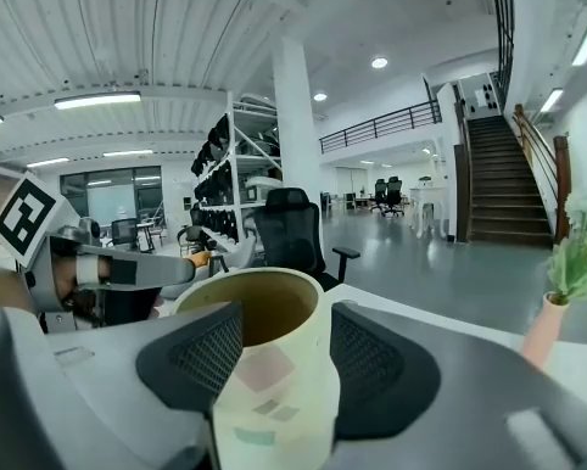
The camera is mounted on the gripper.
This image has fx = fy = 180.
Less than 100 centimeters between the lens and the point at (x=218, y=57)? No
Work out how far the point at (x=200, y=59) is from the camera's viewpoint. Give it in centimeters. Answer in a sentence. The range from the camera to the point at (x=200, y=59) is 149.3 centimeters.
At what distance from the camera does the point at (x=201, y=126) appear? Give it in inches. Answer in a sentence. From where the picture was taken, the point at (x=201, y=126) is about 137.6 inches away.
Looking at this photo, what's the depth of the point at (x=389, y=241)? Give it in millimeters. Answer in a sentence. The estimated depth of the point at (x=389, y=241) from the camera is 2675 millimeters.
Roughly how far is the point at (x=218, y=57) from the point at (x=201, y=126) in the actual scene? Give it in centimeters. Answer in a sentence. The 3D distance between the point at (x=218, y=57) and the point at (x=201, y=126) comes to 229.7 centimeters.
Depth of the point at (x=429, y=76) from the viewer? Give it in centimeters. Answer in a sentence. Looking through the camera, the point at (x=429, y=76) is about 378.7 centimeters away.
